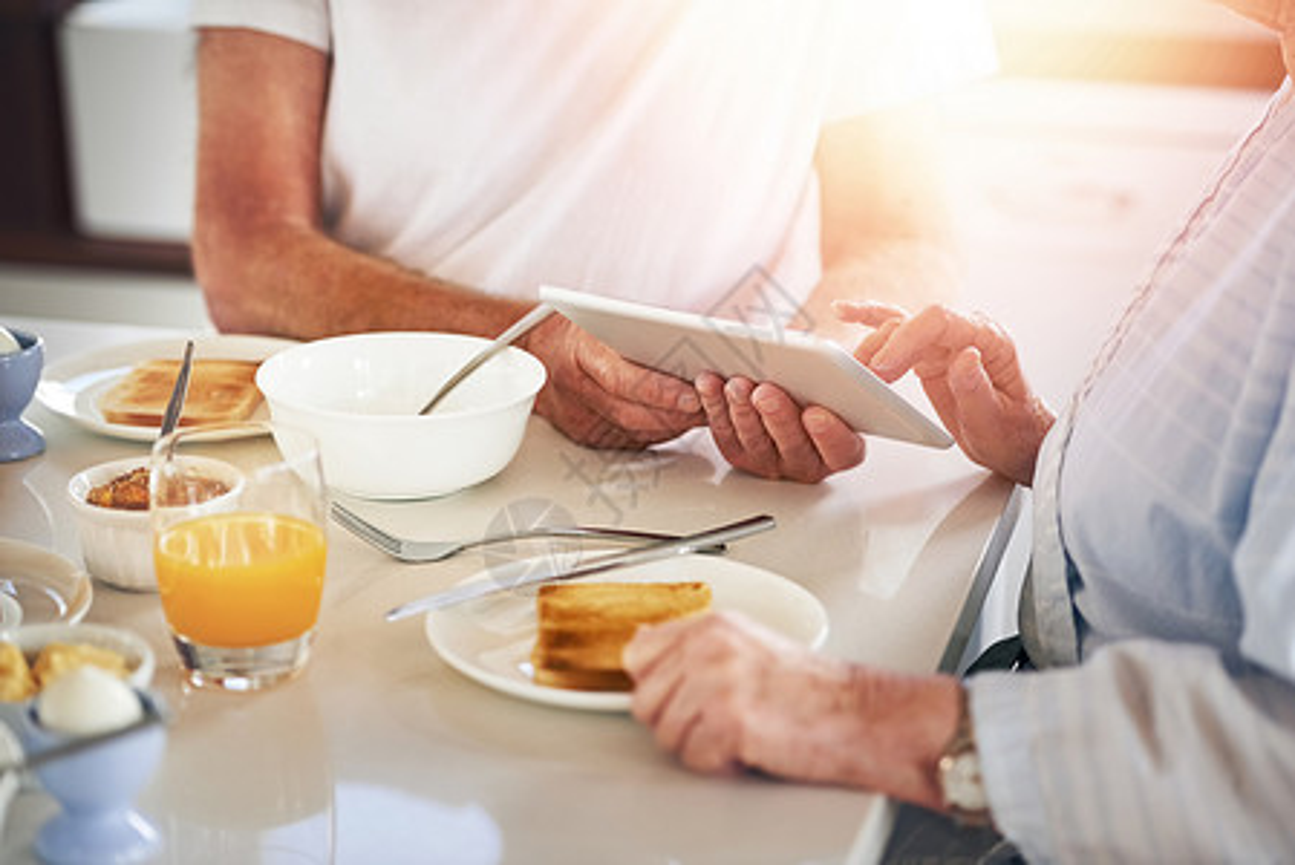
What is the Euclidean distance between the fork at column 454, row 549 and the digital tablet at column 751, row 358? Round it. 0.2 m
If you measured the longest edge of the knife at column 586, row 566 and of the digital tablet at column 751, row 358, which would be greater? the digital tablet
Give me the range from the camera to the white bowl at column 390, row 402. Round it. 1.5 m
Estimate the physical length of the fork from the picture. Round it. 0.2 m
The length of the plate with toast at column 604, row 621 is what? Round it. 0.2 m
